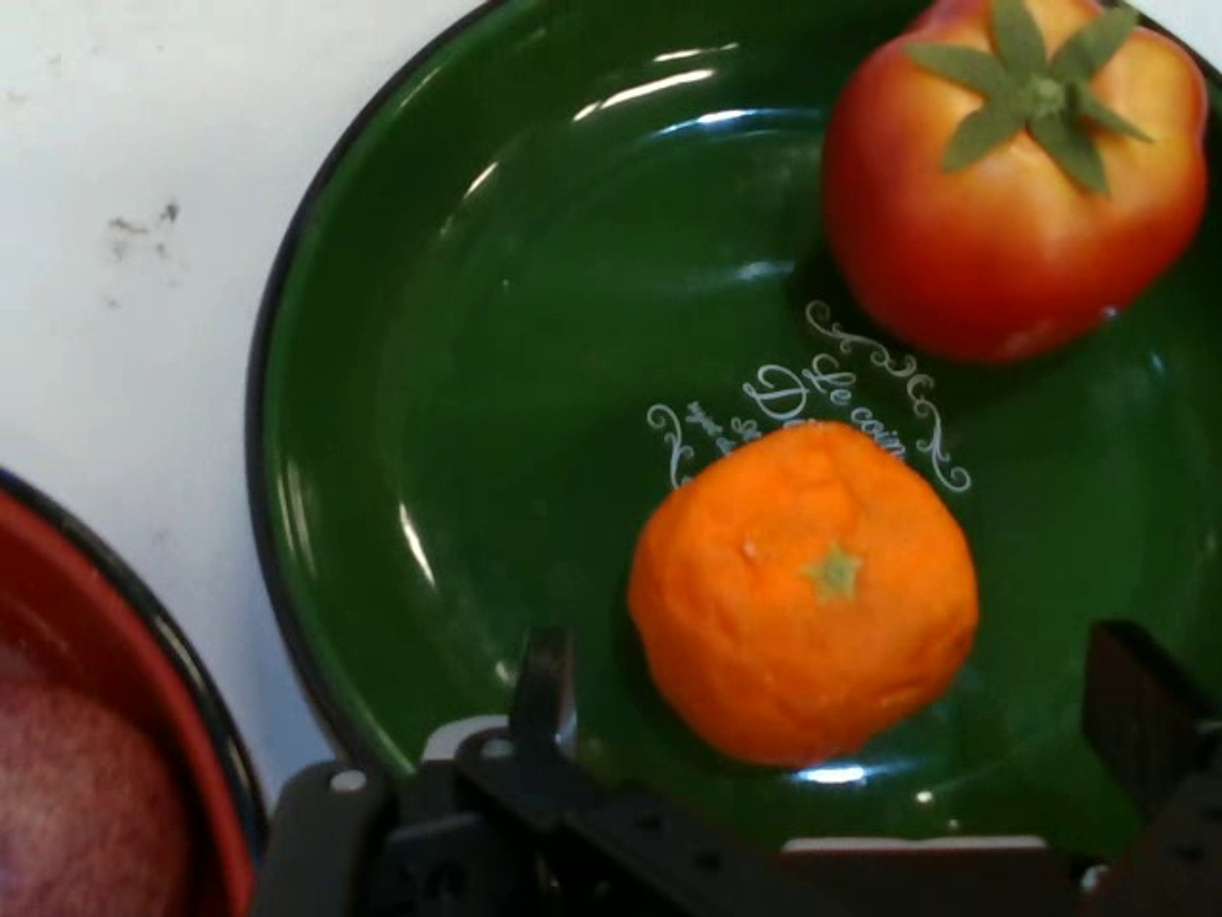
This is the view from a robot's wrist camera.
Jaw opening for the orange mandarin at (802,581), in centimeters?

Approximately 6.1 centimeters.

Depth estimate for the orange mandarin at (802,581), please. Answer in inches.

It's 7.6 inches away.

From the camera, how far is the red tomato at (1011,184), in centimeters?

20.8 centimeters or so.

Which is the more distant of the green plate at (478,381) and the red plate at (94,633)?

The green plate is the more distant one.

